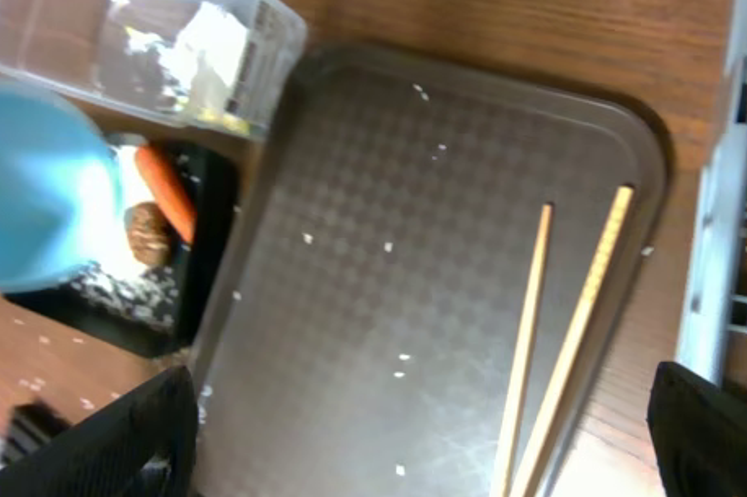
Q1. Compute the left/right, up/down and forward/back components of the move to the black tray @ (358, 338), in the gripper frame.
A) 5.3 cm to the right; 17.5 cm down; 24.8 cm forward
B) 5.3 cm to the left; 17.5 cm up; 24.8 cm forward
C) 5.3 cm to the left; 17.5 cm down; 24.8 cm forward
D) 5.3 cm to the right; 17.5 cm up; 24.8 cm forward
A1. C) 5.3 cm to the left; 17.5 cm down; 24.8 cm forward

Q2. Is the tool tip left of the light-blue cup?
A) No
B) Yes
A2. A) No

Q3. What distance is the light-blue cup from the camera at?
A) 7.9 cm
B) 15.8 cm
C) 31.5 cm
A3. C) 31.5 cm

